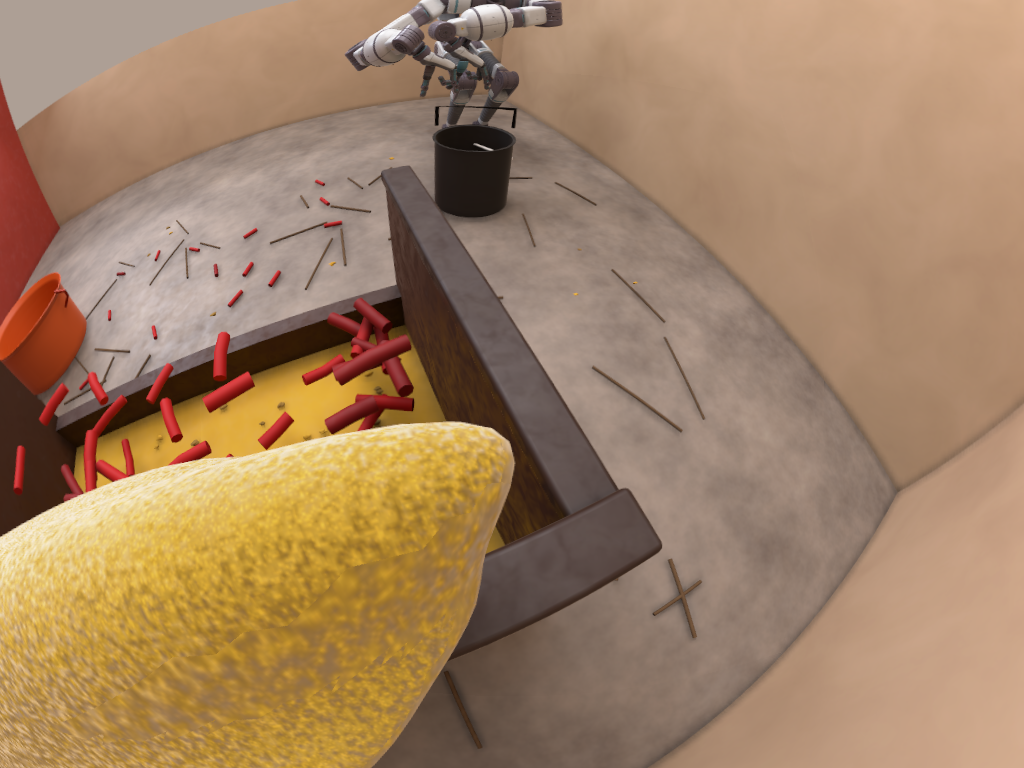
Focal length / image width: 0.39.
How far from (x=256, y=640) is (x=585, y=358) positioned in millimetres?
1093

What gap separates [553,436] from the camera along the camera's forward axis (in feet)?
1.341

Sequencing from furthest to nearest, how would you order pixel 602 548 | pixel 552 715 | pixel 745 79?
pixel 745 79 → pixel 552 715 → pixel 602 548

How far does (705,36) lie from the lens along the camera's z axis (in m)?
1.059

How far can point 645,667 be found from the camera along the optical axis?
2.222ft

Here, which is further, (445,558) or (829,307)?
(829,307)

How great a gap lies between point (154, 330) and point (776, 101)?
241.1 centimetres

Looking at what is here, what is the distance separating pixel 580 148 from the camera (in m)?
2.101

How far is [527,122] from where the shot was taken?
229.8cm

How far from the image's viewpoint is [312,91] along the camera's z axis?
80.68 inches

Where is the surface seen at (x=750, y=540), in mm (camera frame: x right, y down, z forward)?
(628, 412, 861)

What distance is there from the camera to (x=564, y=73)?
1.918 metres

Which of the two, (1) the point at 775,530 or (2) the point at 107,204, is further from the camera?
(2) the point at 107,204

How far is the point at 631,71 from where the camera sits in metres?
1.498

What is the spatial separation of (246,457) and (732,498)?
42.94 inches

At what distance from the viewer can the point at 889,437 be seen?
98.9 centimetres

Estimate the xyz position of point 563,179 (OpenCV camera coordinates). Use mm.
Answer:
(258, -1024, 1801)

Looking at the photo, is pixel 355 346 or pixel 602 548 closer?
pixel 602 548

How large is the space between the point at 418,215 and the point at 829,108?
55.26 inches

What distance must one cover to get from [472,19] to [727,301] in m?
1.414

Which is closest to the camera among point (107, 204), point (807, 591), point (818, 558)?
point (807, 591)

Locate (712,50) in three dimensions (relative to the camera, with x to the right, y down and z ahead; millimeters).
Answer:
(823, -1368, 1074)

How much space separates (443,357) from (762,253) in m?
1.392
